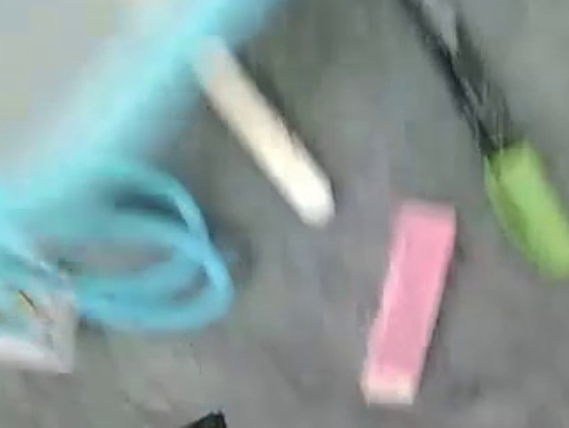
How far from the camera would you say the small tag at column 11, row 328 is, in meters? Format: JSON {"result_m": 0.24}
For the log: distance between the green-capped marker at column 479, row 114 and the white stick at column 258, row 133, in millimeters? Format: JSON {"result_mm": 66}
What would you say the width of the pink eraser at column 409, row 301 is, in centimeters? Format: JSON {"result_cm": 2}
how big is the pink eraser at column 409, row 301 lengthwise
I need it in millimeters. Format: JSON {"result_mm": 65}
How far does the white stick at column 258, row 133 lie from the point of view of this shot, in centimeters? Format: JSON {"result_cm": 23}
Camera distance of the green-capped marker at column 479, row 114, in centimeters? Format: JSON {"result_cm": 23}
